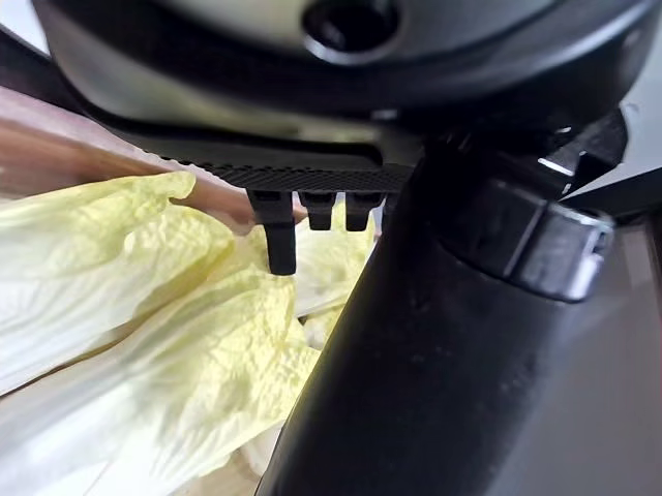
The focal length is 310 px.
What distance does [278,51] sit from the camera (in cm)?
3.9

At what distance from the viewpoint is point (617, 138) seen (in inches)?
2.60

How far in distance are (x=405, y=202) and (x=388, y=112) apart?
13 mm

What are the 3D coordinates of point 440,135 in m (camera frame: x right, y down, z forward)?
(0.015, -0.020, 0.049)

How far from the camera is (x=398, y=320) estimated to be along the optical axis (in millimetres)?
45

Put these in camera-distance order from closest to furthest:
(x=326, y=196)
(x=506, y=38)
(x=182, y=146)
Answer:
(x=506, y=38) → (x=182, y=146) → (x=326, y=196)

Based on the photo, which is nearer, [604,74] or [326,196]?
[604,74]

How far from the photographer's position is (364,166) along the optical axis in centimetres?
6.6

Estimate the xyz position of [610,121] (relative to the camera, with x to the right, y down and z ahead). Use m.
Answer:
(0.054, -0.029, 0.063)

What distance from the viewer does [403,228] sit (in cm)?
4.7

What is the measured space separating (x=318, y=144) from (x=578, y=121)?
0.041 m

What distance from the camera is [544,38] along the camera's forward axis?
0.035 m

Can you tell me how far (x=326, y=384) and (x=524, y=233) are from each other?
3.6 centimetres

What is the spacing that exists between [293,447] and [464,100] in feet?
0.191

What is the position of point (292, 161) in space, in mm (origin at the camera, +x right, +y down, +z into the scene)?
(-11, -22, 66)

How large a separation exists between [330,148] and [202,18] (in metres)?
0.026

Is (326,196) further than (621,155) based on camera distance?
Yes

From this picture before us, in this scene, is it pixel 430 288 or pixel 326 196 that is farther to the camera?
pixel 326 196

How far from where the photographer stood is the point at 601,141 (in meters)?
0.063

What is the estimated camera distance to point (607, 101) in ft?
0.144

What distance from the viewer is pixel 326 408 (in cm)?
4.8

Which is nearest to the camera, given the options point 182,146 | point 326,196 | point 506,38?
point 506,38

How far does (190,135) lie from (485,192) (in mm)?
49
